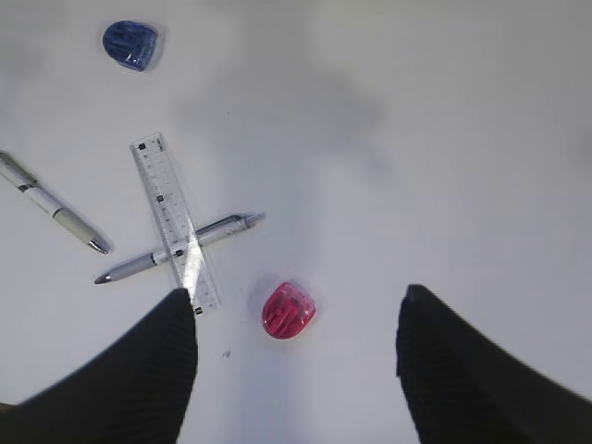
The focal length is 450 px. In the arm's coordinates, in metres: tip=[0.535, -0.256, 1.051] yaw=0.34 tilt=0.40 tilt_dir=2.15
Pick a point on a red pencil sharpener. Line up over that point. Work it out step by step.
Red pencil sharpener: pixel (288, 310)
Going straight down, the gripper lands at: (318, 223)
Offset right in the picture ≈ -0.024 m
Offset up in the picture ≈ -0.068 m
Picture right, in the arm's axes = (cos(yaw), sin(yaw)) = (cos(0.34), sin(0.34)) = (0.943, 0.333)
Picture up, in the arm's axes = (-sin(yaw), cos(yaw)) = (-0.333, 0.943)
Move = offset right × picture right + offset up × picture up = -0.024 × (0.943, 0.333) + (-0.068) × (-0.333, 0.943) = (0.000, -0.072) m
Goal = tip + move = (0.535, -0.256) + (0.000, -0.072) = (0.535, -0.328) m
Length of the move = √(0.000² + (-0.072)²) = 0.072 m
Lined up already (within 0.02 m)? 0.072 ≥ 0.02, so no
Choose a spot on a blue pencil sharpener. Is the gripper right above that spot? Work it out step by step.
Blue pencil sharpener: pixel (130, 44)
Going straight down, the gripper lands at: (318, 223)
Offset right in the picture ≈ -0.157 m
Offset up in the picture ≈ 0.152 m
Picture right, in the arm's axes = (cos(yaw), sin(yaw)) = (cos(0.34), sin(0.34)) = (0.943, 0.333)
Picture up, in the arm's axes = (-sin(yaw), cos(yaw)) = (-0.333, 0.943)
Move = offset right × picture right + offset up × picture up = -0.157 × (0.943, 0.333) + 0.152 × (-0.333, 0.943) = (-0.199, 0.091) m
Goal = tip + move = (0.535, -0.256) + (-0.199, 0.091) = (0.336, -0.165) m
Length of the move = √((-0.199)² + 0.091²) = 0.219 m
Lined up (within 0.02 m)? 0.219 ≥ 0.02, so no
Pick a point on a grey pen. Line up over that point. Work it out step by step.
Grey pen: pixel (217, 230)
Going straight down, the gripper lands at: (318, 223)
Offset right in the picture ≈ -0.083 m
Offset up in the picture ≈ -0.004 m
Picture right, in the arm's axes = (cos(yaw), sin(yaw)) = (cos(0.34), sin(0.34)) = (0.943, 0.333)
Picture up, in the arm's axes = (-sin(yaw), cos(yaw)) = (-0.333, 0.943)
Move = offset right × picture right + offset up × picture up = -0.083 × (0.943, 0.333) + (-0.004) × (-0.333, 0.943) = (-0.077, -0.031) m
Goal = tip + move = (0.535, -0.256) + (-0.077, -0.031) = (0.458, -0.287) m
Length of the move = √((-0.077)² + (-0.031)²) = 0.083 m
Lined up already (within 0.02 m)? 0.083 ≥ 0.02, so no
